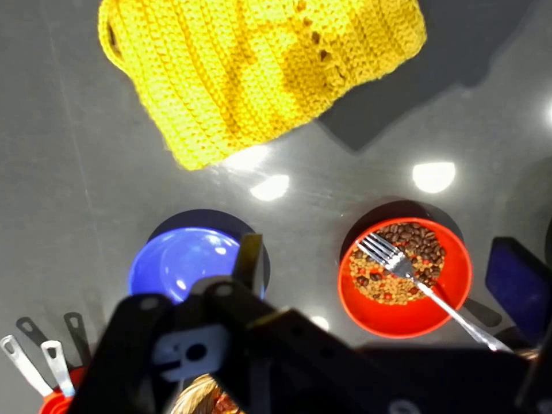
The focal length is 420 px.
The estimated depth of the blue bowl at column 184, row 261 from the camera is 48 centimetres.
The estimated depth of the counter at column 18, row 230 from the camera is 48 centimetres.
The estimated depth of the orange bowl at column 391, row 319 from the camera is 46 centimetres.
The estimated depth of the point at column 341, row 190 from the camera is 45 centimetres.
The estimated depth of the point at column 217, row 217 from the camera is 46 centimetres.
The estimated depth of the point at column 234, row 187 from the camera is 45 centimetres.
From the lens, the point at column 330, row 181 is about 45 centimetres away.
